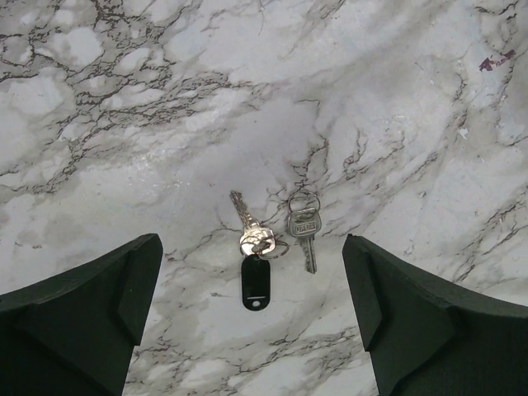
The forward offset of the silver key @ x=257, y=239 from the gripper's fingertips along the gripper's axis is 5.2 cm.
